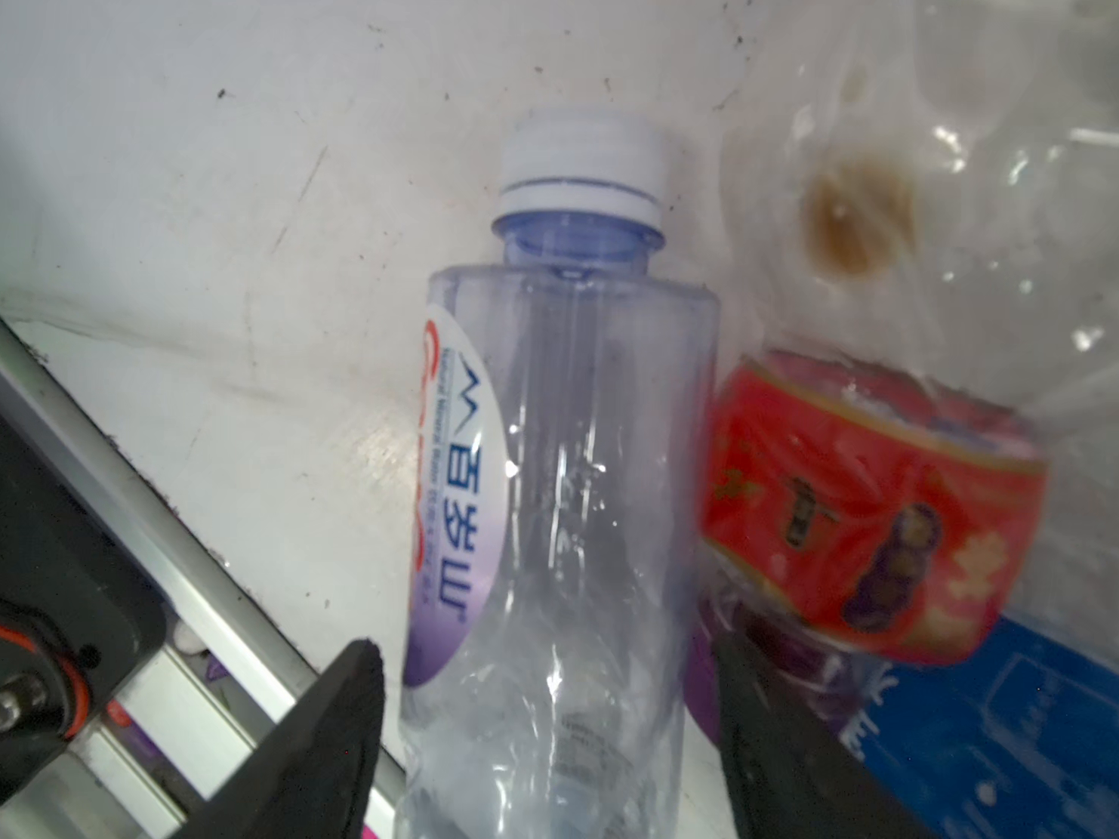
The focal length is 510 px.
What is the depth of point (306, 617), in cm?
13.5
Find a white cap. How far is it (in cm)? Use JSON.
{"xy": [583, 161], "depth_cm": 8.4}
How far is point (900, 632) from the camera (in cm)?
7.4
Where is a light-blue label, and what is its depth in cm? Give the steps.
Position in the image: (462, 491)
Endpoints: (451, 657), (470, 343)
Apparent span = sqrt((470 - 451)^2 + (657 - 343)^2) = 315 px
Real span ≈ 4.6 cm
Distance = focal length * real span / apparent span = 510 * 4.6 / 315 = 7.4 cm
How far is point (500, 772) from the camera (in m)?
0.081
